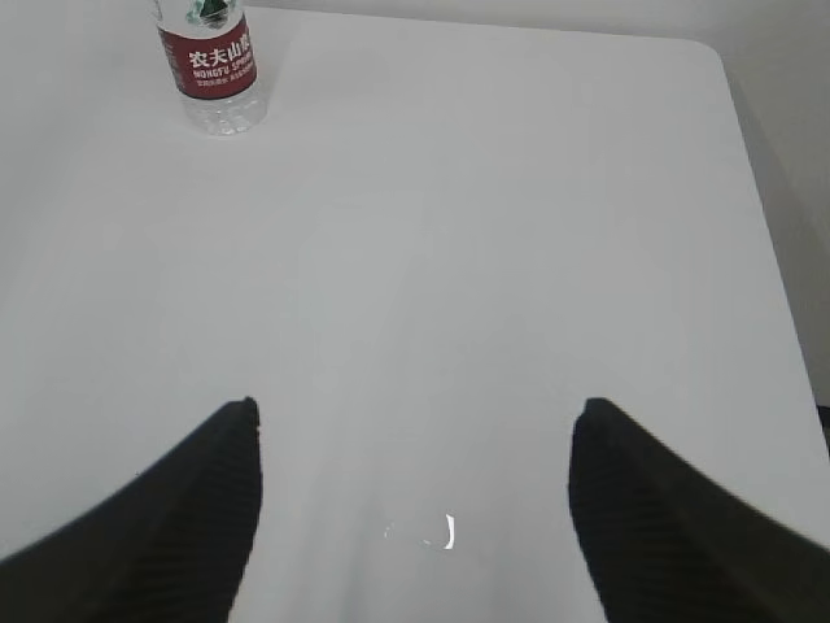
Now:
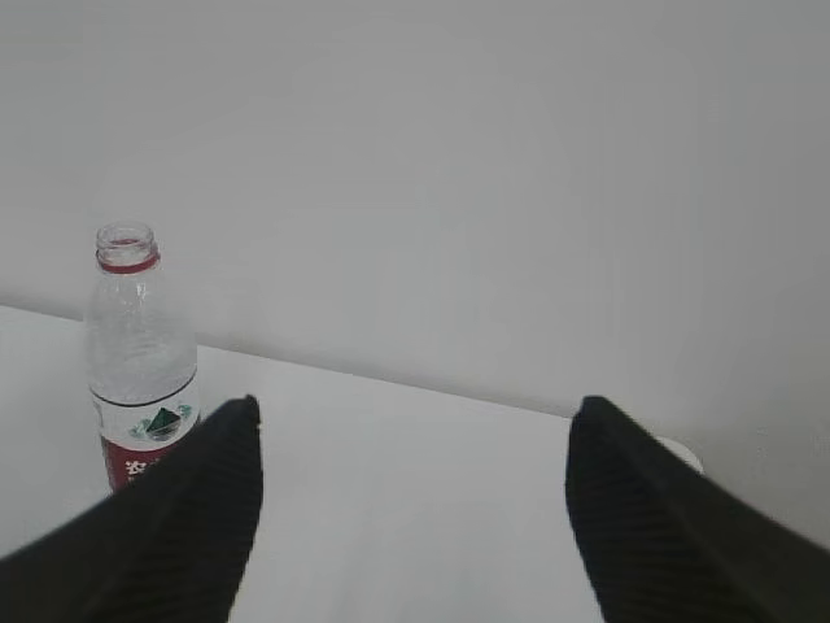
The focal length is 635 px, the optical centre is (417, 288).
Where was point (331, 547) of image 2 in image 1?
[378, 135]
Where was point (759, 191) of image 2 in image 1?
out of view
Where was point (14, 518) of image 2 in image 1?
[106, 133]
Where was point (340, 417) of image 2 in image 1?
[372, 48]
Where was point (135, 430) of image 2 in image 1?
[190, 14]
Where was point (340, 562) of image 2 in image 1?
[387, 145]
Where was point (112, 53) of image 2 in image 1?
out of view
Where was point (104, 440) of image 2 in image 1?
[163, 34]
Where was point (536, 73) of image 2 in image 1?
out of view
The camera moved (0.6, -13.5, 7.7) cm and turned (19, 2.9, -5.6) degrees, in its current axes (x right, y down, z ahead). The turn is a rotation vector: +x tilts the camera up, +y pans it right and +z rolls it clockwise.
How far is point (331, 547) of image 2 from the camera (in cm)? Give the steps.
In image 1: (378, 135)
Lens distortion: small
Without the rotation = (378, 135) rotated by (-19, -2.9, 5.6) degrees = (351, 344)
Disparity in y = 344 − 547 = -203 px
Pixels from centre = 344 − 288 = 56 px
Depth = (focal length × move down − pixels from centre × move ahead) ÷ disparity = (635 × (-13.5) − 56 × 7.7) ÷ (-203) = (-8572.5 − 431.2) ÷ (-203) = -9003.7 ÷ (-203) = 44.4 cm
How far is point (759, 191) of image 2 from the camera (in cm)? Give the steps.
In image 1: out of view, so can't triangulate
Depth ≈ 46.2 cm
